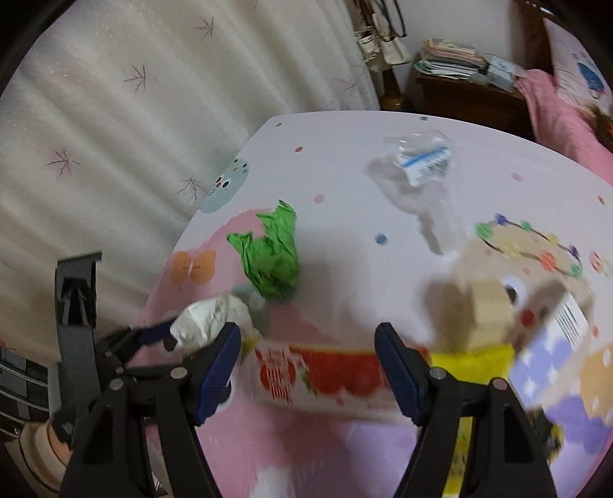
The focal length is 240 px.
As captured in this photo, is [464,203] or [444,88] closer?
[464,203]

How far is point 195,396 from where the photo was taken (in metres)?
0.065

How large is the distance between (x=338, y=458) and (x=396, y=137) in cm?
34.4

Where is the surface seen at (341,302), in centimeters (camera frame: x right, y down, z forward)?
(2.9, 3.3, 19.6)

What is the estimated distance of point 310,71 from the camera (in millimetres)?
435

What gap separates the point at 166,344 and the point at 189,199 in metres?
0.237

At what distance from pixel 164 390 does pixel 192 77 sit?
42.6 centimetres

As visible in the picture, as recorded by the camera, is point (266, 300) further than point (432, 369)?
Yes

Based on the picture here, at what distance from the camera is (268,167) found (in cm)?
32.3

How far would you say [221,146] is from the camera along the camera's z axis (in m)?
0.373

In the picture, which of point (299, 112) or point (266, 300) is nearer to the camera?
point (266, 300)

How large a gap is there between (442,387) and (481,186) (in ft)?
0.689

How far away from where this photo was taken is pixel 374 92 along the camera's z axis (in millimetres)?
729

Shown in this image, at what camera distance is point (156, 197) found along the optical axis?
0.339 meters

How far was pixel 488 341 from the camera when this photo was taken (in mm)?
99

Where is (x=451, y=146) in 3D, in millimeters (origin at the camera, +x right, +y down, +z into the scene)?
(168, -136, 212)

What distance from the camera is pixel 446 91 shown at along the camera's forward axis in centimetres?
56.8

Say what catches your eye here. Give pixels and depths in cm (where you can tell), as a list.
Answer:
- yellow packet (474, 353): 10.5 cm
- clear plastic bottle (417, 161)
- beige box (490, 307): 9.6 cm
- curtain (153, 115): 25.3 cm
- blue-checked carton (555, 345)
